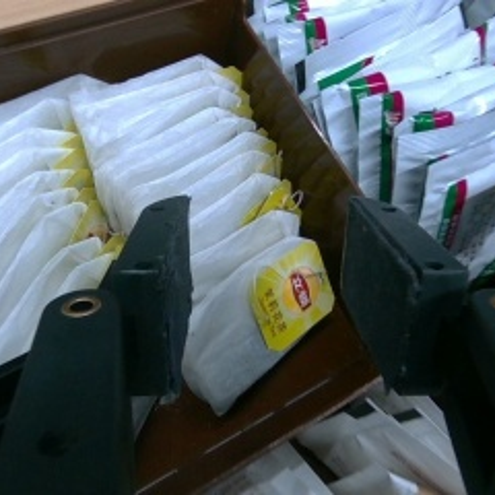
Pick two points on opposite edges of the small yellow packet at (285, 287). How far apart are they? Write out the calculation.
Real size ≈ 2.4 cm
Edge pixels: (270, 265), (311, 324)
Size in the image = sqrt((311 - 270)^2 + (324 - 265)^2) = 72 px
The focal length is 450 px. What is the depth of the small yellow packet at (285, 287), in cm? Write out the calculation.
Depth = focal length * real size / size in the image = 450 * 2.4 / 72 = 15.0 cm
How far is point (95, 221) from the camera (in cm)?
13.9
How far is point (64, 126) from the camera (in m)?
0.143
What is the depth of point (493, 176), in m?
0.138
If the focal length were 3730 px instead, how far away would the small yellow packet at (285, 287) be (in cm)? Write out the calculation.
Depth = focal length * real size / size in the image = 3730 * 2.4 / 72 = 124.3 cm
